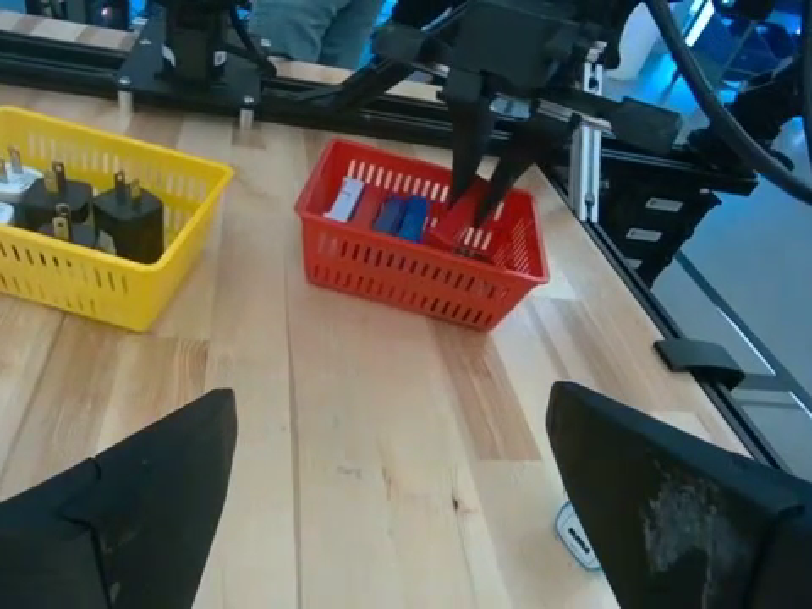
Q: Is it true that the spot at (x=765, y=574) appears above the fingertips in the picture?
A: No.
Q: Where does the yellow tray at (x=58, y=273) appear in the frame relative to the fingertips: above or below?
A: The yellow tray at (x=58, y=273) appears above the fingertips in the frame.
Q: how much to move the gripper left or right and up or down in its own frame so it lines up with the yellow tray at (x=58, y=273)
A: To center the yellow tray at (x=58, y=273) on the tool axis, the gripper moves 155 mm left and 20 mm down.
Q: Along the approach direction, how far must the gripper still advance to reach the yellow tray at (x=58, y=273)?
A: About 164 mm along the axis.
